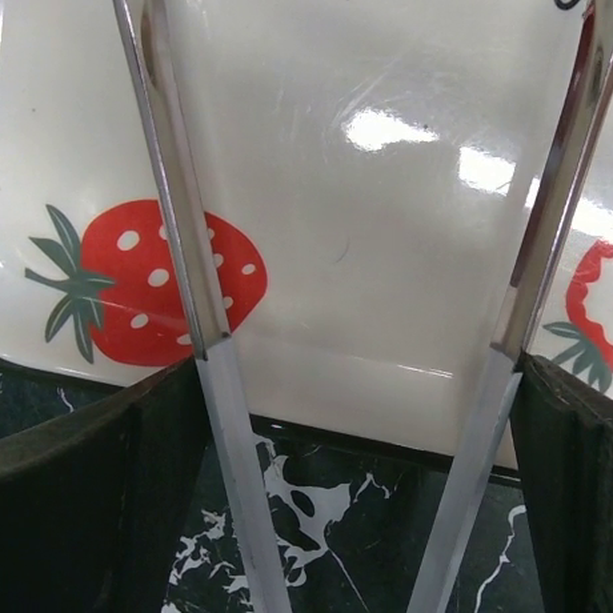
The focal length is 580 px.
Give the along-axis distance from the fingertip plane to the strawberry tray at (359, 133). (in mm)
48
